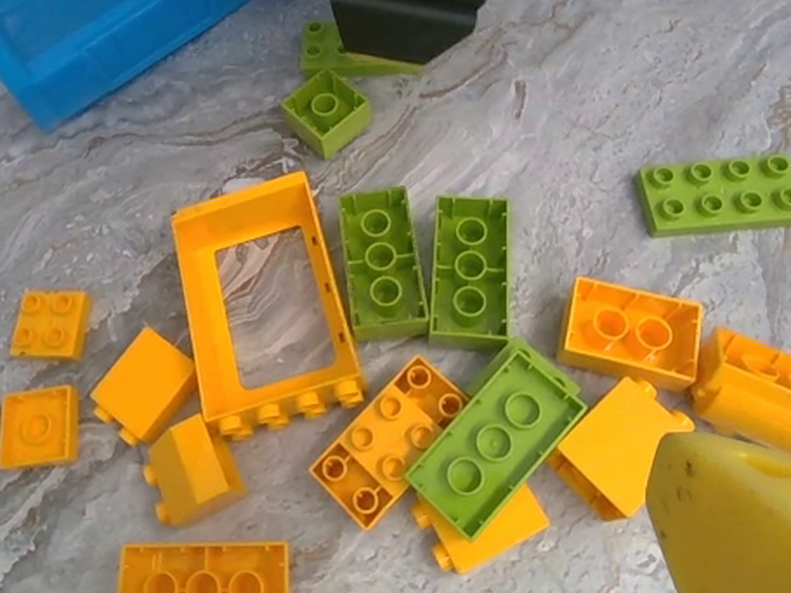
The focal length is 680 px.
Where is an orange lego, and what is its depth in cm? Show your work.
Pixel: (278, 205)
Opposite edges: (227, 195), (289, 417)
Apparent size = sqrt((289 - 227)^2 + (417 - 195)^2) = 230 px
Physical size: about 10.0 cm
Distance = focal length * physical size / apparent size = 680 * 10.0 / 230 = 29.6 cm
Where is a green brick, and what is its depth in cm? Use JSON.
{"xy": [524, 406], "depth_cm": 25.3}
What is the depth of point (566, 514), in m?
0.259
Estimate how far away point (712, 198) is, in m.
0.295
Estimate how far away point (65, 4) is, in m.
0.421
